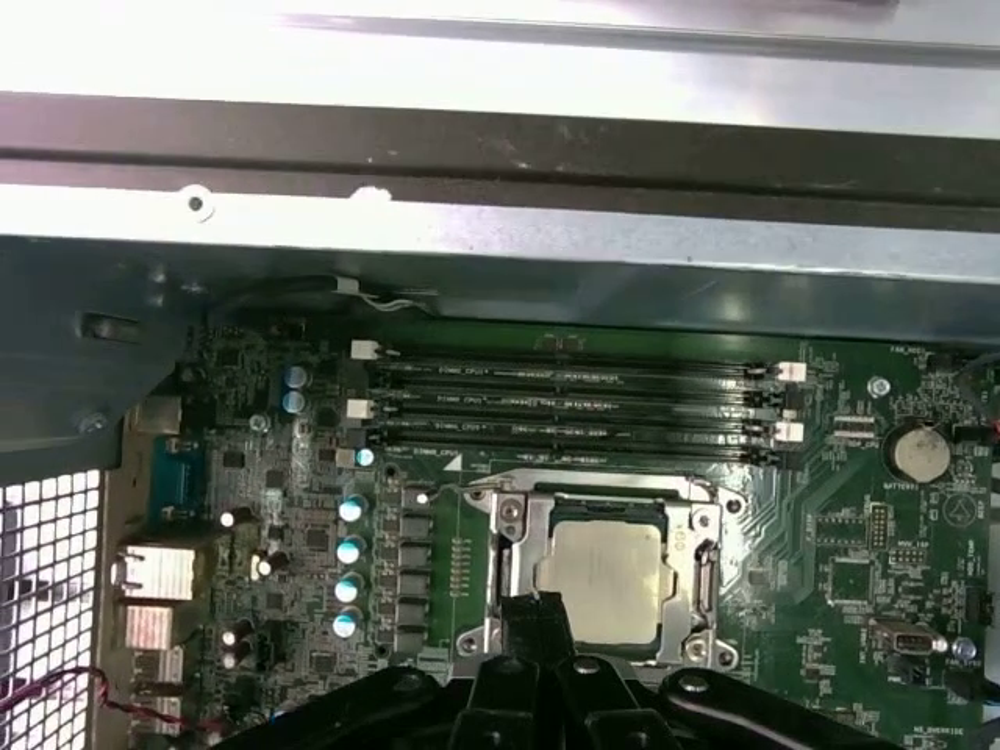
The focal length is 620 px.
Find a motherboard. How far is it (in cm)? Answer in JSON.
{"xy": [758, 508], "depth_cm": 22.7}
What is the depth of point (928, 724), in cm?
22.5
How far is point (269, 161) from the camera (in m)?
0.08
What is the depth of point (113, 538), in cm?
19.7
